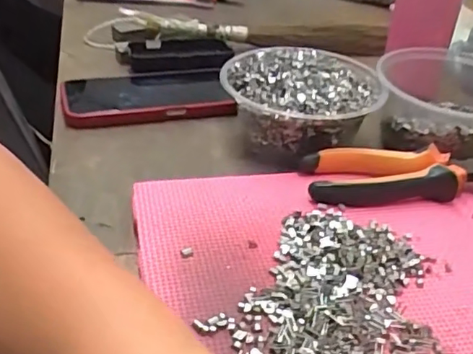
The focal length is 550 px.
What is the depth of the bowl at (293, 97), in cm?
46.9
